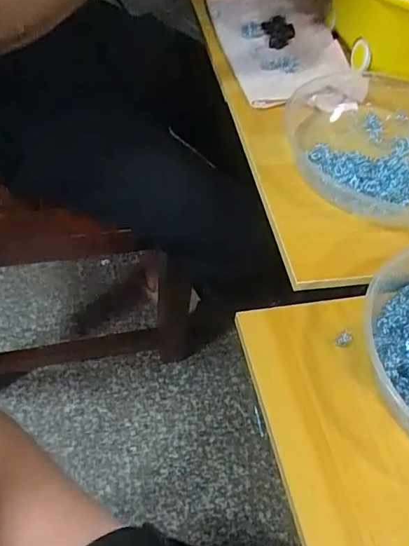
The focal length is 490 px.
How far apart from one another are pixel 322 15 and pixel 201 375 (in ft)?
2.08

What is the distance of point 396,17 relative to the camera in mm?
599

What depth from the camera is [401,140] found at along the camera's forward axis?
0.57 metres

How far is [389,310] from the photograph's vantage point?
0.42 m

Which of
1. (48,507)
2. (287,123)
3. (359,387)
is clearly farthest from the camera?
(287,123)

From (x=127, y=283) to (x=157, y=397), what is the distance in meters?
0.27

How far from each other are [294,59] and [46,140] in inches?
13.74

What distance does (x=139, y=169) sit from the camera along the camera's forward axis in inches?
28.88

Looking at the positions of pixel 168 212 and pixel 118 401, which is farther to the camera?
pixel 118 401

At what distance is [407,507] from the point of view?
1.087 feet

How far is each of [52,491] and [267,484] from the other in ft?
2.07

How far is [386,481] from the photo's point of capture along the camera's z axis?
1.122 feet

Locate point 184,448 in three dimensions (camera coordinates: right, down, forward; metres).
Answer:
(-0.036, 0.314, 0.861)

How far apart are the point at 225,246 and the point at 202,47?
29.4cm

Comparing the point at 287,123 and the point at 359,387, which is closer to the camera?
the point at 359,387

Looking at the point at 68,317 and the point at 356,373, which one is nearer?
the point at 356,373

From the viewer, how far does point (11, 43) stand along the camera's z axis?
1.628 ft

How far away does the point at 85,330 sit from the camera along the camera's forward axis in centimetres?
99.3

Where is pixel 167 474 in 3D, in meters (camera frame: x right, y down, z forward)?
(-0.064, 0.350, 0.830)

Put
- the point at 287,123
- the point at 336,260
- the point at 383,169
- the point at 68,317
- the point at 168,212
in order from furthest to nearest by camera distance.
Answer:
the point at 68,317
the point at 168,212
the point at 287,123
the point at 383,169
the point at 336,260

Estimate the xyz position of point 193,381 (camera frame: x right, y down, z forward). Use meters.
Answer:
(-0.021, 0.212, 0.943)

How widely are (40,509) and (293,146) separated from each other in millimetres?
453

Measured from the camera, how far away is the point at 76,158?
0.69 metres
